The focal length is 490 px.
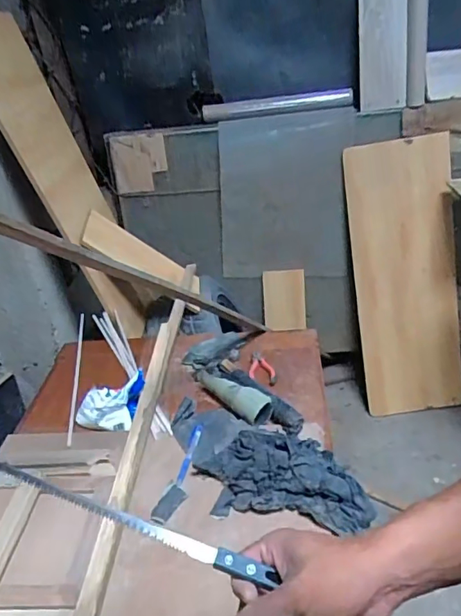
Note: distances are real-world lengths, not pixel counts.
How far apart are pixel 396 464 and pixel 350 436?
18.1cm

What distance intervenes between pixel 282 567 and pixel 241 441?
0.418 meters

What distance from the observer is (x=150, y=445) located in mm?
864

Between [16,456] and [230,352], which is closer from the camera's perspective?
[16,456]

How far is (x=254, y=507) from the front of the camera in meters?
0.735

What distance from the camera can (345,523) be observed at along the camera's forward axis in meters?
0.713

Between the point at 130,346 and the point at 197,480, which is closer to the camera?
the point at 197,480

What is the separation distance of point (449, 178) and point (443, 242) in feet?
0.797

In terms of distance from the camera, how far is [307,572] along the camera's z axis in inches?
14.99

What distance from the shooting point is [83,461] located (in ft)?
2.713

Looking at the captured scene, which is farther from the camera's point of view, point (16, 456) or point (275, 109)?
point (275, 109)

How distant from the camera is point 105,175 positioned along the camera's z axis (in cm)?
171.3

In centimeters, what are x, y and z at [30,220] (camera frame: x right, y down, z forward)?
(-51.4, -22.5, 126.8)

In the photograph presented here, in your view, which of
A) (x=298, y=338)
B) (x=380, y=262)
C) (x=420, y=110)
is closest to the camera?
(x=298, y=338)

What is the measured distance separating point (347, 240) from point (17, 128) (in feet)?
4.083

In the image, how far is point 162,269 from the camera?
53.55 inches

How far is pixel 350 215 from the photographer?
1852 millimetres

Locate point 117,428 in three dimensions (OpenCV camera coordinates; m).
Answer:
(-0.211, 0.224, 0.918)

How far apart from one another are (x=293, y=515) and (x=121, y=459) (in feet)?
0.974

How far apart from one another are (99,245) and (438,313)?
1403 mm

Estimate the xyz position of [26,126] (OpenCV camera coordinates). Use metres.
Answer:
(-0.474, -0.420, 1.142)

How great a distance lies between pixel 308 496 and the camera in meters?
0.728

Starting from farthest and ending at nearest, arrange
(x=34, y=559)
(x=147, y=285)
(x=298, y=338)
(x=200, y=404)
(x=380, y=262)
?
1. (x=380, y=262)
2. (x=147, y=285)
3. (x=298, y=338)
4. (x=200, y=404)
5. (x=34, y=559)
